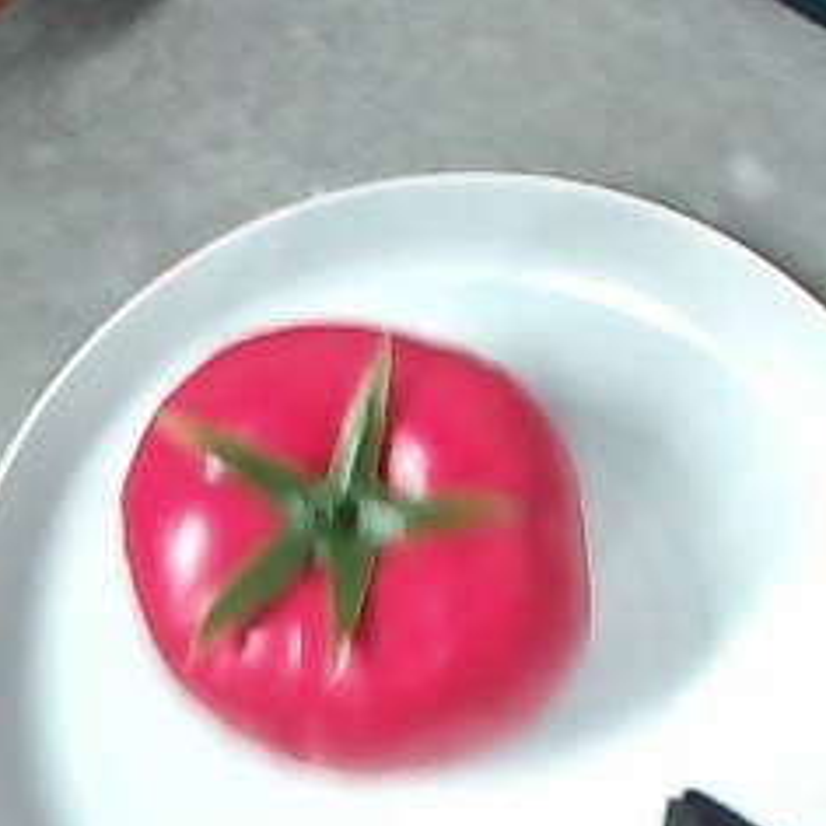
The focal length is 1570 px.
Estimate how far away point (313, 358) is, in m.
0.265
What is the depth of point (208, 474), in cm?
26.2
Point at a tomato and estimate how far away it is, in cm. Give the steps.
Location: (355, 526)
Edges: (129, 572), (577, 516)
Apparent size = √((577 − 129)² + (572 − 516)²) = 451 px
Actual size ≈ 7.5 cm
Distance = focal length × actual size ÷ apparent size = 1570 × 7.5 ÷ 451 = 26.1 cm
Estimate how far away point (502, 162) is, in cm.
33.0
